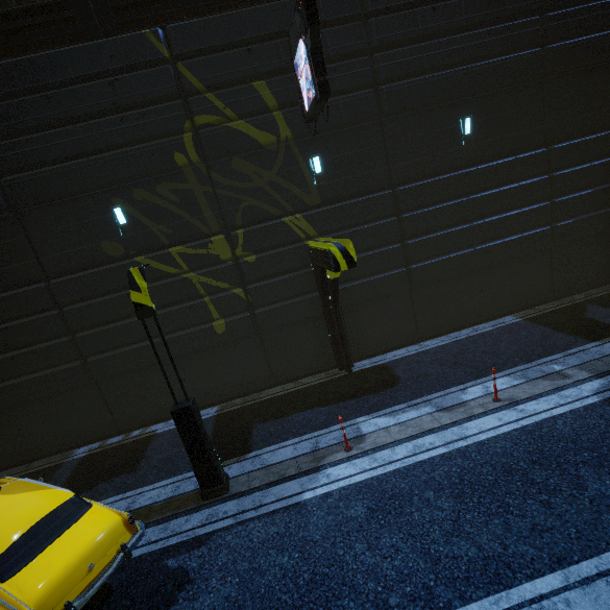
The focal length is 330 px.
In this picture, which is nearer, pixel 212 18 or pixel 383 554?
pixel 383 554

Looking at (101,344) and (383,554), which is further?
(101,344)

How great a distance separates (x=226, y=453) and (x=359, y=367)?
18.4 ft

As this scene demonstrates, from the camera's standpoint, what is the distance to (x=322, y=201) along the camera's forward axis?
11.7m

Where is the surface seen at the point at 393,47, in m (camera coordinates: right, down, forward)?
(2.85, -8.29, 11.09)

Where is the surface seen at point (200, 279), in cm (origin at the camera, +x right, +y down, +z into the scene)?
(-357, -84, 1141)

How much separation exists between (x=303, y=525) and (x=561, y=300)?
529 inches

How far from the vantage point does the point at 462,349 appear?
38.8 feet

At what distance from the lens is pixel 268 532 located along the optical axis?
21.6 feet

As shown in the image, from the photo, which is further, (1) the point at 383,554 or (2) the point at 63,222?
(2) the point at 63,222

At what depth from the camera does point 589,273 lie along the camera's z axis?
45.8ft

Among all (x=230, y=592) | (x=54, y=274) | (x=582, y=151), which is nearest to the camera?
(x=230, y=592)

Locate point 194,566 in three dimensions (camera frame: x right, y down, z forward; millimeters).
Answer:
(-2135, 5053, 6246)

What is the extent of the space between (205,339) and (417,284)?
26.5 feet

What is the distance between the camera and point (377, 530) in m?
6.05

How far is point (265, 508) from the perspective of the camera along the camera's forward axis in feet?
23.6

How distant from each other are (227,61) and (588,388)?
44.0ft

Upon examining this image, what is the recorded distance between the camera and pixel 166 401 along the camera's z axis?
12.3 m

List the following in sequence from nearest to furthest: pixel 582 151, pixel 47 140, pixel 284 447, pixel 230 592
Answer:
pixel 230 592
pixel 284 447
pixel 47 140
pixel 582 151

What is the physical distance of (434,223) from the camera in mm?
12281

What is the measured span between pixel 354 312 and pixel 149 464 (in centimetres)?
846

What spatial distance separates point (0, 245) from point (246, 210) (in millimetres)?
7762

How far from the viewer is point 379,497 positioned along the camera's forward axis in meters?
6.72
